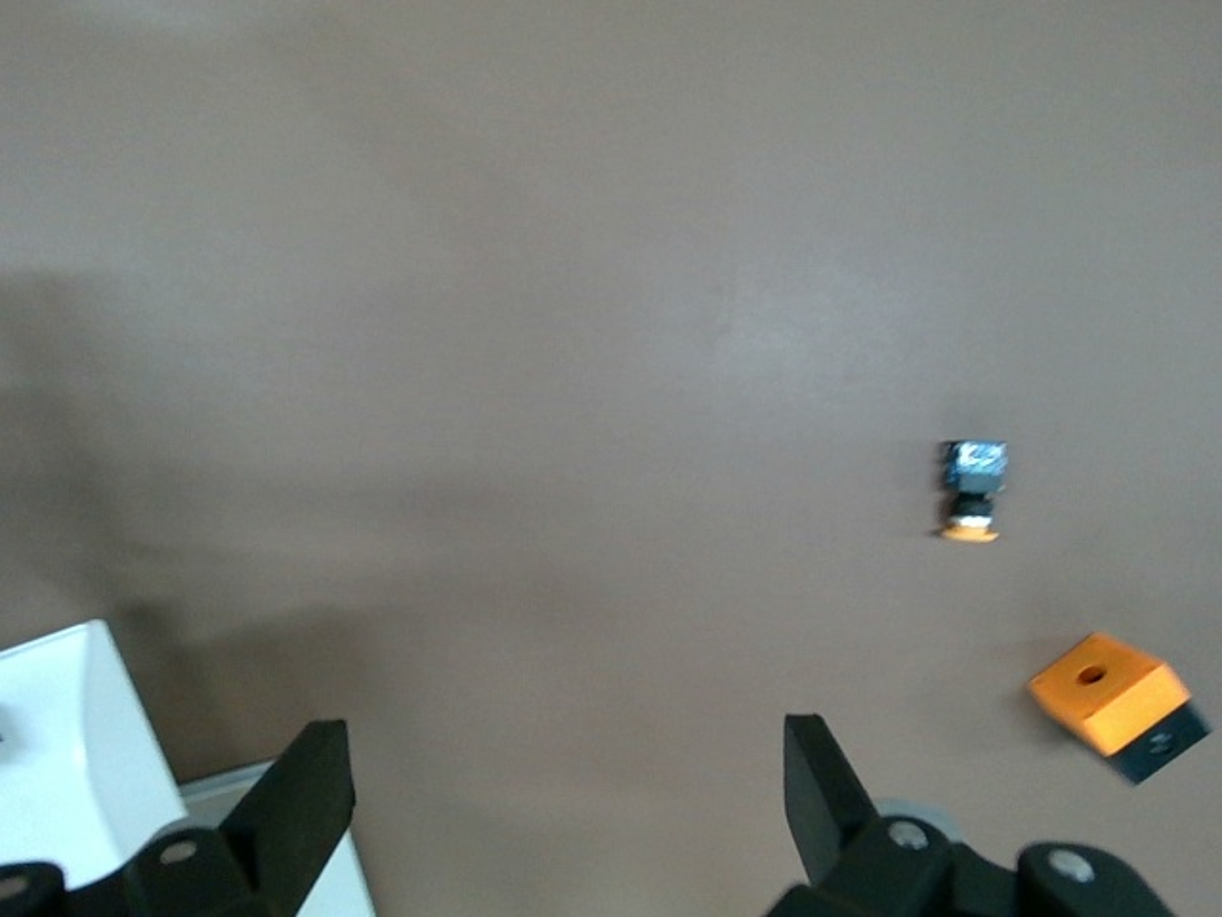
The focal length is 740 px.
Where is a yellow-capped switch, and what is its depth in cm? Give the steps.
Position in the image: (1110, 692)
Edges: (1080, 736), (1170, 668)
Span in pixels = sqrt((1170 - 1080)^2 + (736 - 668)^2) = 113 px
Physical span: about 8.0 cm
Depth = focal length * physical span / span in pixels = 740 * 8.0 / 113 = 52.4 cm
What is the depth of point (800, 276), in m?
0.577
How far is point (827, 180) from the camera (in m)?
0.570
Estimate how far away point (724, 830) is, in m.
0.620
